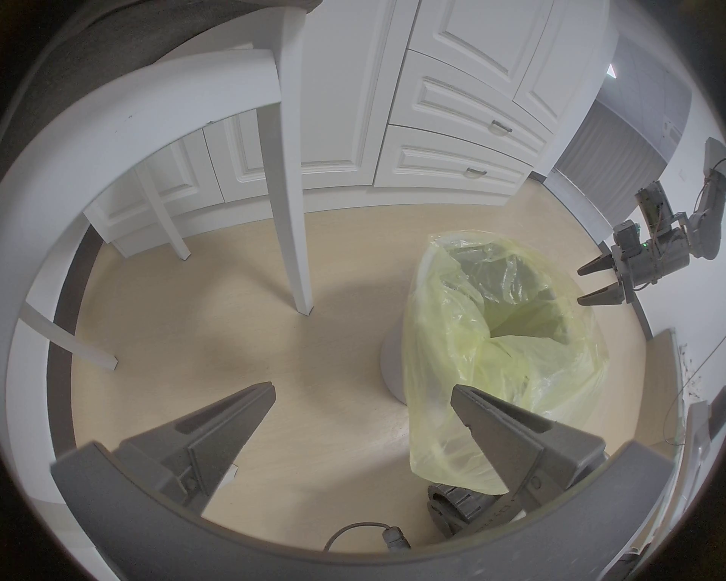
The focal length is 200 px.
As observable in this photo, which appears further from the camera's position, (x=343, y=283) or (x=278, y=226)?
(x=343, y=283)

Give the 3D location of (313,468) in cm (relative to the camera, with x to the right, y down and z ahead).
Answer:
(-8.1, 29.3, 24.8)

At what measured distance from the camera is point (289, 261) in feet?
0.821

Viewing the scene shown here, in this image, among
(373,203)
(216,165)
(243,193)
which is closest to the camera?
(216,165)

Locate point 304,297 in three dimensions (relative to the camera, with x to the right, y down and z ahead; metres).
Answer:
(-0.099, 0.010, 0.327)

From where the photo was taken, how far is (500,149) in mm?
508

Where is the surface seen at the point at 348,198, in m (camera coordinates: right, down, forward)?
(-0.045, -0.274, 0.547)

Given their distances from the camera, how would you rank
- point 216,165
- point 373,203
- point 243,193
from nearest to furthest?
point 216,165 → point 243,193 → point 373,203

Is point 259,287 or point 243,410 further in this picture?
point 259,287

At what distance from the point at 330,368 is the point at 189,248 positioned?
489mm

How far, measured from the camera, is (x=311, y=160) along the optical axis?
1.326 feet

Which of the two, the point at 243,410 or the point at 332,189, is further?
the point at 332,189

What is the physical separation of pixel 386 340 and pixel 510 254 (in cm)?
26.5

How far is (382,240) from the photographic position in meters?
0.535

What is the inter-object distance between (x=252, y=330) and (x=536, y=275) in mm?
485

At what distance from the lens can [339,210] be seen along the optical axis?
0.572 meters

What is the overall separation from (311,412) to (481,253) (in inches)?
14.23

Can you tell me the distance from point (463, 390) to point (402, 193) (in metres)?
0.636

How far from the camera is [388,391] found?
33.6 cm

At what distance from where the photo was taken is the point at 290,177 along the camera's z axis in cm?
15.4

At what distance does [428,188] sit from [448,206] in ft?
0.494

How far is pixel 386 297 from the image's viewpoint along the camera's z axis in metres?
0.441

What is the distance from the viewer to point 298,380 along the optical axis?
0.321 meters
